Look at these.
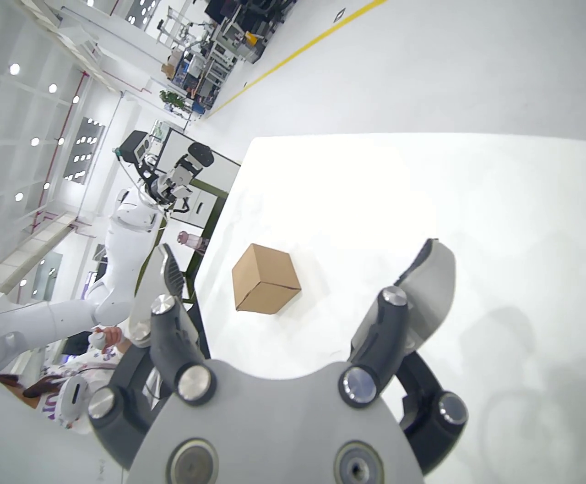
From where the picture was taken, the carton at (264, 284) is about 0.331 m away.
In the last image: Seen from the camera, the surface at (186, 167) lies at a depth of 0.470 m.
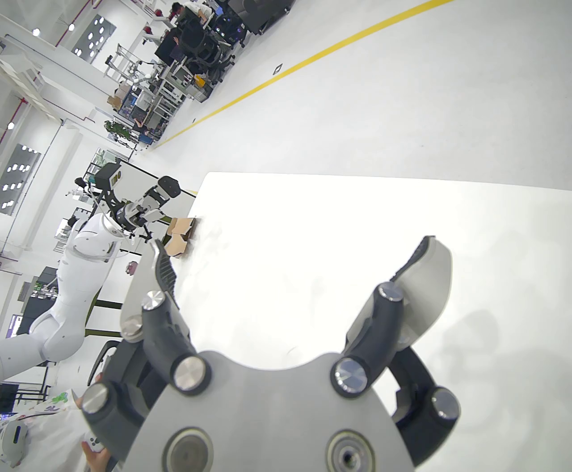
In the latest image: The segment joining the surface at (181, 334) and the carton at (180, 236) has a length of 0.734 m.
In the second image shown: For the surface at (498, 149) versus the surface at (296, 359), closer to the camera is the surface at (296, 359).
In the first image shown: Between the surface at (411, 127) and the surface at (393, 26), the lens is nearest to the surface at (411, 127).
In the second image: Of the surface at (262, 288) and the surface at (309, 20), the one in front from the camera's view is the surface at (262, 288).
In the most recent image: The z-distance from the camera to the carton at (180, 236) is 0.739 m.
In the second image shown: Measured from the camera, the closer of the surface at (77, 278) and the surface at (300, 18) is the surface at (77, 278).
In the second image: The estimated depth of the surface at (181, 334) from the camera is 0.073 m.
